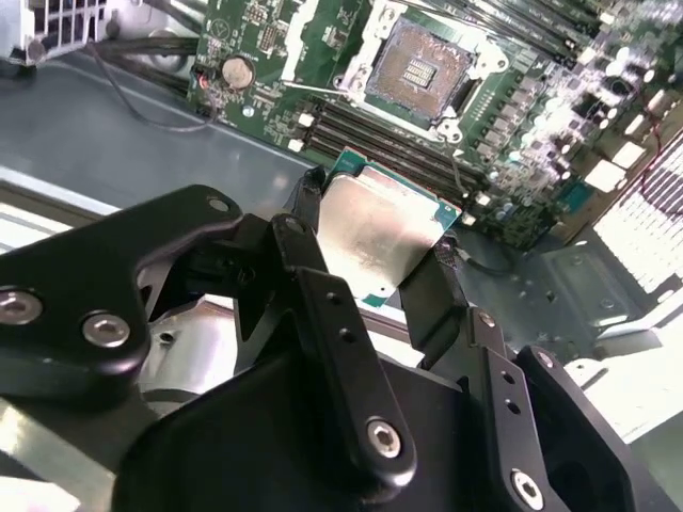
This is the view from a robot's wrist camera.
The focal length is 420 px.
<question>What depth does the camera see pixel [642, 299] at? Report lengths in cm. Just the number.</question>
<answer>25</answer>
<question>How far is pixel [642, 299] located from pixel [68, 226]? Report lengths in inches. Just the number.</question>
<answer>12</answer>
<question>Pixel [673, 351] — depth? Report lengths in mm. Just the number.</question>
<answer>233</answer>
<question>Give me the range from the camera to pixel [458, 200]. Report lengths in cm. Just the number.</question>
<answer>34</answer>
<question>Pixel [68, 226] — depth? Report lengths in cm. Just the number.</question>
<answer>19</answer>
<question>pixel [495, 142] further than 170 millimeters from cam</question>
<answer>Yes</answer>
